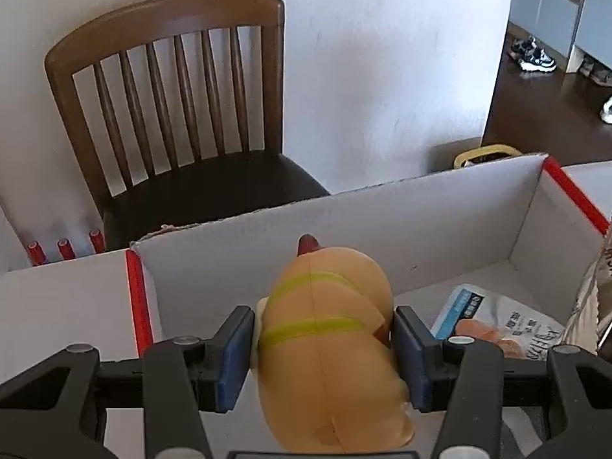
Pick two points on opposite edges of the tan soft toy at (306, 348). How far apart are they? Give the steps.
Actual span: about 3.7 cm
Edges: (257, 355), (387, 337)
Span in the image = sqrt((387 - 257)^2 + (355 - 337)^2) = 131 px
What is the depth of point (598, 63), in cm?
221.5
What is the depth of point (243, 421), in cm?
27.8
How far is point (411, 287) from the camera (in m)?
0.353
